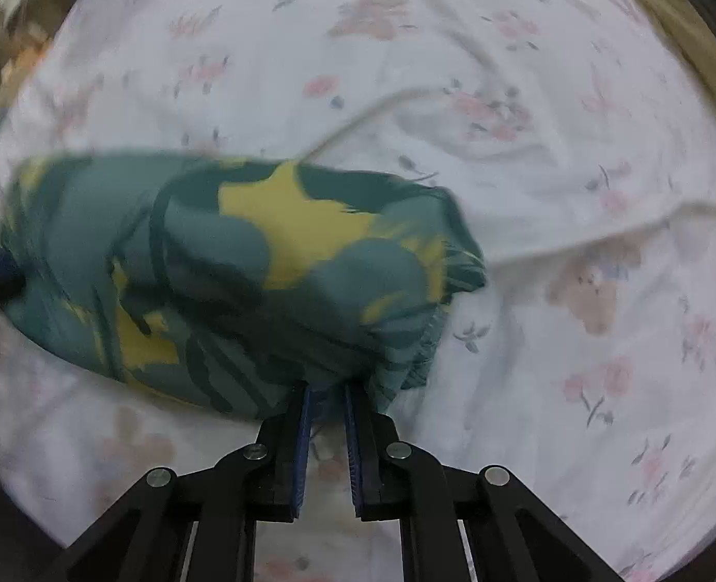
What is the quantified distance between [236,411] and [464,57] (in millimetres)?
213

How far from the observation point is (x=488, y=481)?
0.198ft

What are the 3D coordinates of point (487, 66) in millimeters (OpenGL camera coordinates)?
(77, 130, -139)

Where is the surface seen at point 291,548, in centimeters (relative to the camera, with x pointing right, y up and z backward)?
(-2.8, -11.6, -10.7)

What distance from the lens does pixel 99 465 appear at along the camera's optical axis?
0.109 metres

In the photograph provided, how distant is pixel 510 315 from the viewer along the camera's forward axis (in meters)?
0.121

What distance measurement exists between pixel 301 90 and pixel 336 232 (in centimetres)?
10.7

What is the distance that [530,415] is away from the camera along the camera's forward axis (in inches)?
4.53

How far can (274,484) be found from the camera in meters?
0.062

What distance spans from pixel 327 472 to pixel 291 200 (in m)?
0.102

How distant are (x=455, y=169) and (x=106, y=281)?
5.84 inches

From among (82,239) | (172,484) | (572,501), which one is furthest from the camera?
(572,501)

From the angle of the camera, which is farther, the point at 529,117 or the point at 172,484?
the point at 529,117

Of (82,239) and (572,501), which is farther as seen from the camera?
(572,501)

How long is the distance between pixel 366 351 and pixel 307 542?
9.7 centimetres

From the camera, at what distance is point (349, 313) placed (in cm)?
8.6

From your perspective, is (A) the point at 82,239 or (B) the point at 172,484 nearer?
(B) the point at 172,484

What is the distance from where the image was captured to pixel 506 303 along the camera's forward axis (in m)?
0.122

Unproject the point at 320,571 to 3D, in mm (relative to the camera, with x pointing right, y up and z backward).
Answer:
(-14, -131, -106)

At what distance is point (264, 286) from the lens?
8.3cm

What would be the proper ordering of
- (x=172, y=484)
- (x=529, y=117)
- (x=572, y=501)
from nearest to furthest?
(x=172, y=484) < (x=572, y=501) < (x=529, y=117)

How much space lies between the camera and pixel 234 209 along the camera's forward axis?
8.1 cm

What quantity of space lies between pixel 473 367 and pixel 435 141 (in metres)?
0.100
